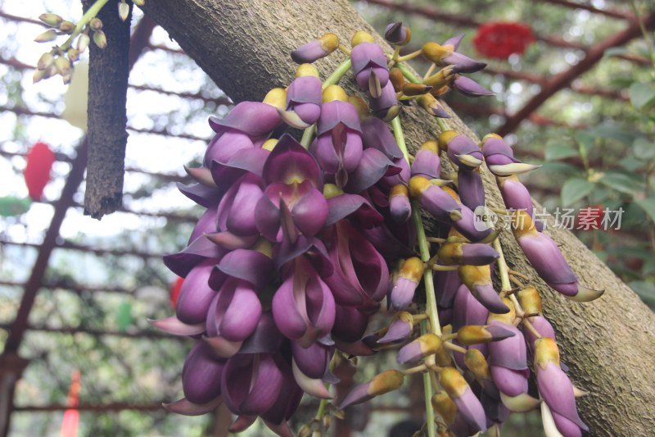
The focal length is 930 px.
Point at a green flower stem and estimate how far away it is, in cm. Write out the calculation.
Location: (327, 84)
Edges: (302, 145), (346, 59)
Apparent span = sqrt((346 - 302)^2 + (145 - 59)^2) = 97 px
Actual span: about 4.7 cm
Depth = focal length * actual span / apparent span = 930 * 4.7 / 97 = 45.1 cm
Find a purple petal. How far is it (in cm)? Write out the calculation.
Location: (249, 119)
Edges: (210, 122), (279, 116)
Apparent span = sqrt((279 - 210)^2 + (122 - 116)^2) = 69 px
Actual span: about 3.2 cm
Depth = focal length * actual span / apparent span = 930 * 3.2 / 69 = 43.1 cm
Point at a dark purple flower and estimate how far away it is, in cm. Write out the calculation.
Location: (303, 304)
Edges: (298, 257), (308, 346)
Apparent span = sqrt((308 - 298)^2 + (346 - 257)^2) = 90 px
Actual span: about 3.9 cm
Depth = focal length * actual span / apparent span = 930 * 3.9 / 90 = 40.3 cm
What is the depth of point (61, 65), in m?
0.48
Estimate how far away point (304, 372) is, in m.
0.41
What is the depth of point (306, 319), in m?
0.40
